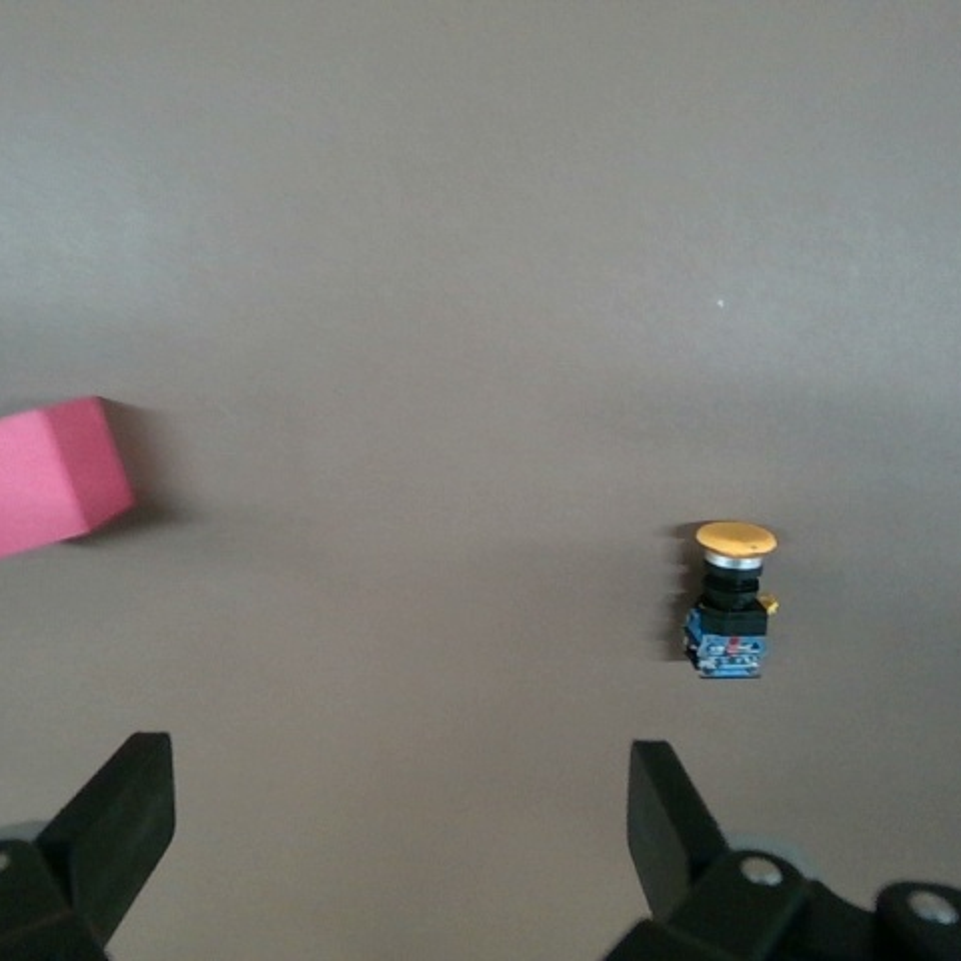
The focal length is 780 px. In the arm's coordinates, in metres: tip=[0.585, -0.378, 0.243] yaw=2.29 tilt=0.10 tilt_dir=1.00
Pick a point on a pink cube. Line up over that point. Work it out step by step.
Pink cube: at (33, 479)
Where the gripper would land: (418, 521)
Error right in the picture: about -0.168 m
Error up in the picture: about 0.037 m
Picture right, in the arm's axes = (cos(yaw), sin(yaw)) = (cos(2.29), sin(2.29)) = (-0.659, 0.752)
Picture up, in the arm's axes = (-sin(yaw), cos(yaw)) = (-0.752, -0.659)
Move = error right * picture right + error up * picture up = -0.168 * (-0.659, 0.752) + 0.037 * (-0.752, -0.659) = (0.083, -0.151) m
New position = tip + move = (0.585, -0.378) + (0.083, -0.151) = (0.668, -0.529) m
Length of the move = sqrt(0.083^2 + (-0.151)^2) = 0.172 m
Lined up already (within 0.02 m)? 0.172 >= 0.02, so no
